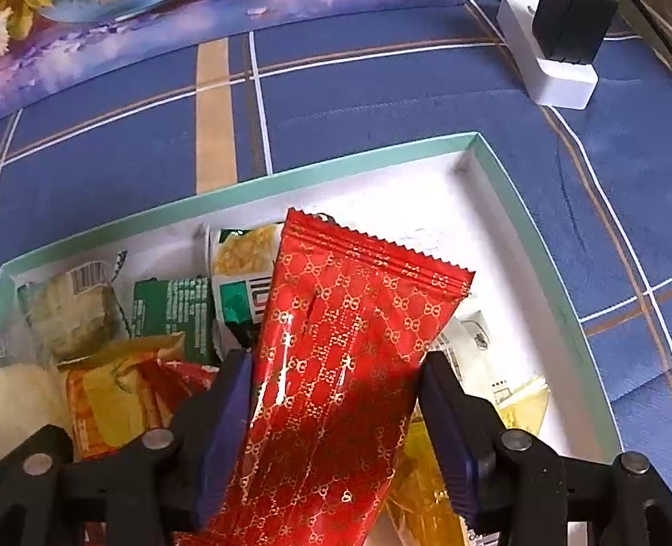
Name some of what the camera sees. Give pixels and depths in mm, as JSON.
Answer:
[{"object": "red patterned packet", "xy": [343, 383], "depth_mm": 105}]

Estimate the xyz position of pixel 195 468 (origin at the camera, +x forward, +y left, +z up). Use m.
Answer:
(0.068, 0.026, -0.036)

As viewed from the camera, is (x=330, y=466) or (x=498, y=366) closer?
(x=330, y=466)

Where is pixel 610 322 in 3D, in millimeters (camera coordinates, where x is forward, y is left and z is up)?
(194, -151, -29)

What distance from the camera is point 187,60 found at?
294 millimetres

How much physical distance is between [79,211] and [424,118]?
0.24 m

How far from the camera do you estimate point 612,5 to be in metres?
0.18

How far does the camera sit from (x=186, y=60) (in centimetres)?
29.4

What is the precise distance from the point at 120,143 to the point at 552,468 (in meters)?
0.31

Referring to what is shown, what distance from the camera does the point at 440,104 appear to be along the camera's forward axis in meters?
0.26

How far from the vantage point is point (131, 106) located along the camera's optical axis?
0.909 ft

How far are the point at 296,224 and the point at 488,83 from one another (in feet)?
0.77

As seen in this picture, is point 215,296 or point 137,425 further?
point 215,296

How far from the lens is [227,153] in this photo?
25.0 centimetres

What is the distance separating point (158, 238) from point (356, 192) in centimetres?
11.2

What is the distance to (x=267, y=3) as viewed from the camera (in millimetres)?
284

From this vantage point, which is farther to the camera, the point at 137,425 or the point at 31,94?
the point at 31,94

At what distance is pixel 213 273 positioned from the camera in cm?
18.4
